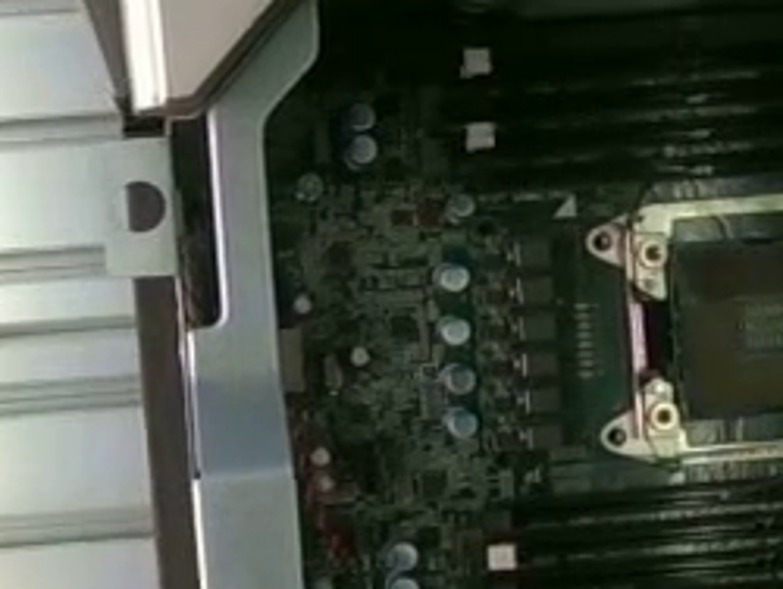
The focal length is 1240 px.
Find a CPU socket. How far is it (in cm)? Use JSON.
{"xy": [765, 299], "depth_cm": 35.3}
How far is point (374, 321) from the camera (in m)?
0.353
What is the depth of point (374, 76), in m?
0.350
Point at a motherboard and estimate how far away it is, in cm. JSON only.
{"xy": [765, 377], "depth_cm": 35.4}
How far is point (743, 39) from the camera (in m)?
0.351
